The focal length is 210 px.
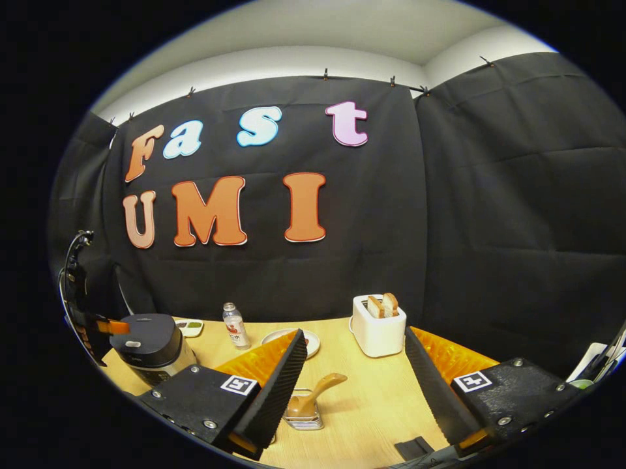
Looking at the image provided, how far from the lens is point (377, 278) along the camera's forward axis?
0.86 meters

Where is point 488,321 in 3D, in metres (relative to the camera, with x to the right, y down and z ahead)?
(0.629, 0.373, 0.500)

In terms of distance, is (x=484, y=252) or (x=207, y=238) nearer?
(x=484, y=252)

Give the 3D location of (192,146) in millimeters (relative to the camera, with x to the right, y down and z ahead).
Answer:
(-585, -456, 773)

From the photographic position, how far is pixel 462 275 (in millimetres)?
659

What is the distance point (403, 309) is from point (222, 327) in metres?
0.84

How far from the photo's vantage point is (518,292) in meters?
0.40

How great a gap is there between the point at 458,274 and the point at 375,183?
0.56 m

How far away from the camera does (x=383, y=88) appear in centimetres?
79.9

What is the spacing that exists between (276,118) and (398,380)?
44.99 inches

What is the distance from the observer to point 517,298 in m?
0.41

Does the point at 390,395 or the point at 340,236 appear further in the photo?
the point at 340,236

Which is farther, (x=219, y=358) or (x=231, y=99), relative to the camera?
(x=231, y=99)

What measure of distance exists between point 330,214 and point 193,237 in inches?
23.72

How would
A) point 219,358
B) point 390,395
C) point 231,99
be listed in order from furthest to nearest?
point 231,99
point 219,358
point 390,395

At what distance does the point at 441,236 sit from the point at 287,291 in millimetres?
718

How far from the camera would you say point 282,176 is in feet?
2.66

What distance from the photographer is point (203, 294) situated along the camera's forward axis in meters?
0.83

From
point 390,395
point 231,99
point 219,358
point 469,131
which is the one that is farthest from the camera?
point 231,99

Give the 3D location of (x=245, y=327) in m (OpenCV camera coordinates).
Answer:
(-0.300, 0.428, 0.763)

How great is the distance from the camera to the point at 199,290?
830 mm

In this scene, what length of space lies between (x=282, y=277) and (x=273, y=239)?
0.585ft

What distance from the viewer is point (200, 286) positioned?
2.715ft
